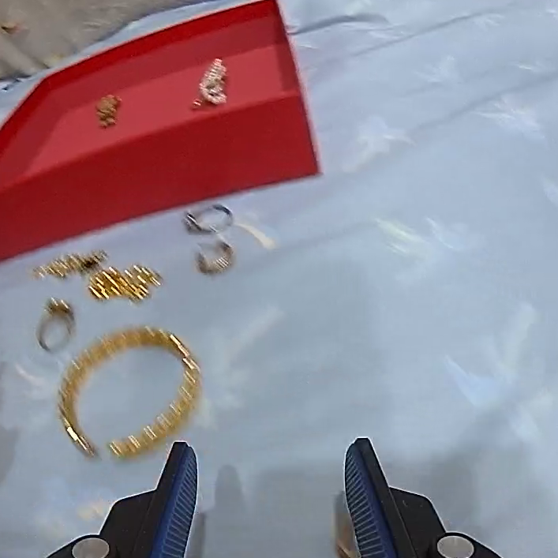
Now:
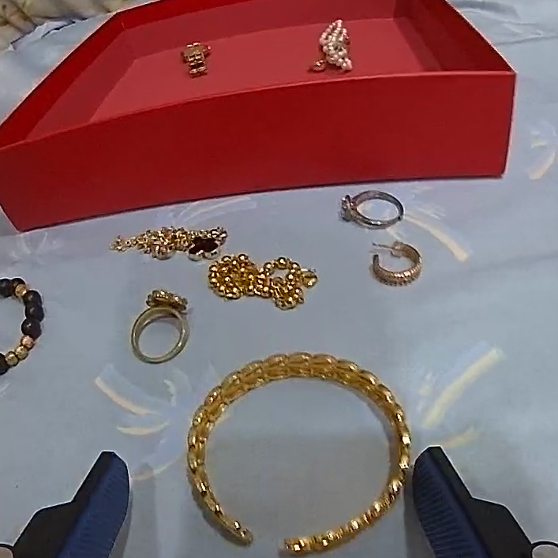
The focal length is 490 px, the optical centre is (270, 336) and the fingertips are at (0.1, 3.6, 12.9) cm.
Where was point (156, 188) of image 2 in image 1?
[69, 224]
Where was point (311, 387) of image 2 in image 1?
[145, 352]
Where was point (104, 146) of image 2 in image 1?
[30, 197]
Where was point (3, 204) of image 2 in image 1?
out of view
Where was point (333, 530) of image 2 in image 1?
[137, 438]
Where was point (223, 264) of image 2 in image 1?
[98, 276]
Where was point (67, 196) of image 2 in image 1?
[4, 240]
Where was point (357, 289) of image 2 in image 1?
[190, 281]
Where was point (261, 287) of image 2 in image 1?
[122, 290]
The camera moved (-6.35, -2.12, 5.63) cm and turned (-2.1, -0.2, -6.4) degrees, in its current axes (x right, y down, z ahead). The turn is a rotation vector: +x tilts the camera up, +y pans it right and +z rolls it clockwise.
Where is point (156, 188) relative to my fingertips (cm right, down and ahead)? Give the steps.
Match in image 1: (69, 224)
Lens distortion: too large to triangulate
Depth by eye ≈ 20.3 cm
Right of the camera ≈ -5.0 cm
Down from the camera ≈ -6.5 cm
From the fingertips = (right, down, depth) - fingertips = (-5.0, -6.5, 20.3) - (0.1, 3.6, 12.9) = (-5.1, -10.1, 7.4) cm
Would the fingertips close on that exact spot? no
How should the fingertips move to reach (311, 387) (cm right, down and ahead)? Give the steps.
Match in image 1: (145, 352)
Lens distortion: small
Without the rotation = (145, 352) rotated by (2.1, 0.2, 6.4) degrees = (147, 320)
Shift in x = 147 - 311 = -164 px
Pixels from centre = 147 - 270 = -123 px
Depth = (focal length × move right - pixels from centre × move ahead) / shift = (490 × (-6.35) - (-123) × 5.63) / (-164) = (-3111.5 - (-692.49)) / (-164) = -2419.01 / (-164) = 14.8 cm
Right of the camera = (x - centre x) × depth / focal length = (311 - 270) × 14.8 / 490 = 1.2 cm
Down from the camera = (y - centre y) × depth / focal length = (387 - 336) × 14.8 / 490 = 1.5 cm
From the fingertips = (right, down, depth) - fingertips = (1.2, 1.5, 14.8) - (0.1, 3.6, 12.9) = (1.1, -2.1, 1.9) cm
Would the fingertips close on that exact spot? no
